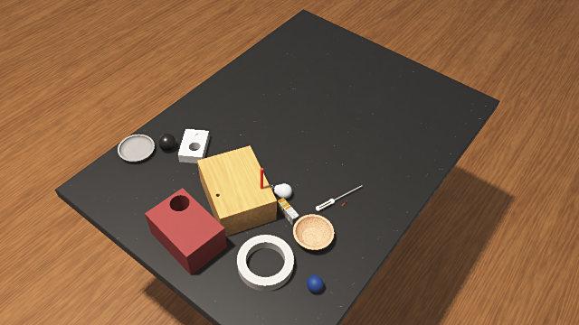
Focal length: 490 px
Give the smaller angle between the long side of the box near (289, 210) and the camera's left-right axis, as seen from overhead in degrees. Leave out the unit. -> 53
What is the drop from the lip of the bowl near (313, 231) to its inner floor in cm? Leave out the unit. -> 1.9
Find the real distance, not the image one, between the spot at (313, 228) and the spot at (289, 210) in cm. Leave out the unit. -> 6.1
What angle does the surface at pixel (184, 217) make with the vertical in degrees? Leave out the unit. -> 90
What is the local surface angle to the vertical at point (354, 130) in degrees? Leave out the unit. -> 90
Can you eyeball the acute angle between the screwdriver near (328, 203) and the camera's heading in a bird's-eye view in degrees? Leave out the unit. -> 55
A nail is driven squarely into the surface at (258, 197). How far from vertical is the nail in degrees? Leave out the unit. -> 0
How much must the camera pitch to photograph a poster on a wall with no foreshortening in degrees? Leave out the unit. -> 50
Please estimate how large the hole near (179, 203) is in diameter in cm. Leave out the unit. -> 3.9
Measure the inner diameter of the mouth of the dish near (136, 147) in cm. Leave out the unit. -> 7.4
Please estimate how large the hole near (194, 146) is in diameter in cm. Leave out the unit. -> 2.7
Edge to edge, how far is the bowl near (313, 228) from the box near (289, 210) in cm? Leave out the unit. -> 0.6
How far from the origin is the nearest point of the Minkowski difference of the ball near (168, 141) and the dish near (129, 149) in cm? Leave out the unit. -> 1.0
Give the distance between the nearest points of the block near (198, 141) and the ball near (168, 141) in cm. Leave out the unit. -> 1.5
